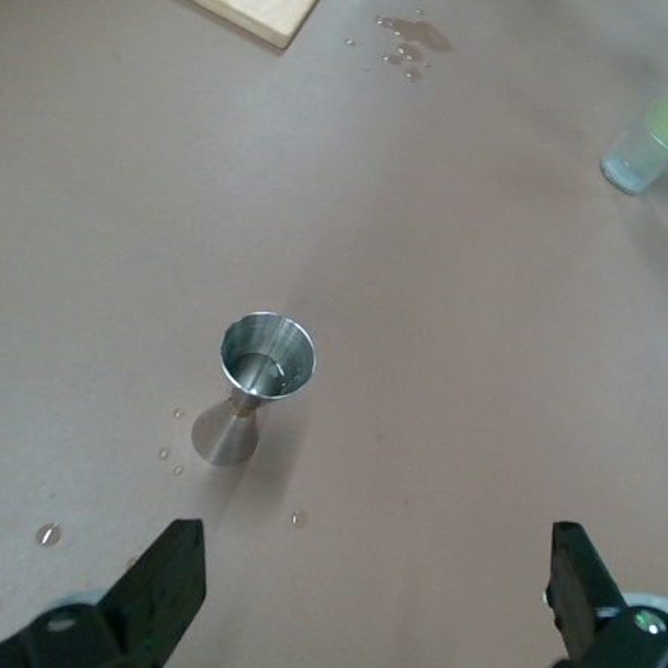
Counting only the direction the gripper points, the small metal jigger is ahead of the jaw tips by 14.9 centimeters.
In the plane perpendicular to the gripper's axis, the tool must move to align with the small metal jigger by 7.1 centimeters to the left and 2.8 centimeters up.
